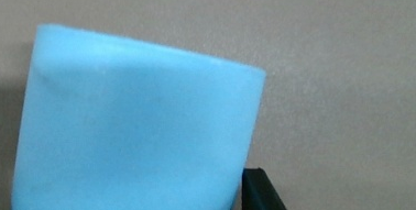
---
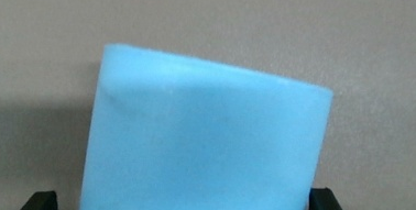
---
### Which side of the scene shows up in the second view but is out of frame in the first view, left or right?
left

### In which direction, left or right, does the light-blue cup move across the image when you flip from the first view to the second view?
right

